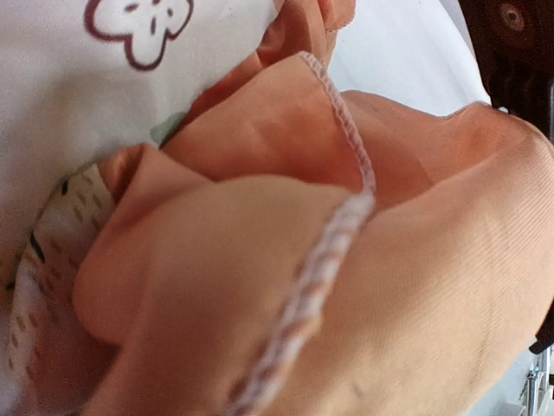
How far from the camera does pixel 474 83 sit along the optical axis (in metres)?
0.439

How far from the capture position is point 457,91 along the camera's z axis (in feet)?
1.258

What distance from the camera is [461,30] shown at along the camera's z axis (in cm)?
47.2

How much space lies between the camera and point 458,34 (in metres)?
0.467

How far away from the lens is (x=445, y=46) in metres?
0.404

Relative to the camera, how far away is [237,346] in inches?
2.19
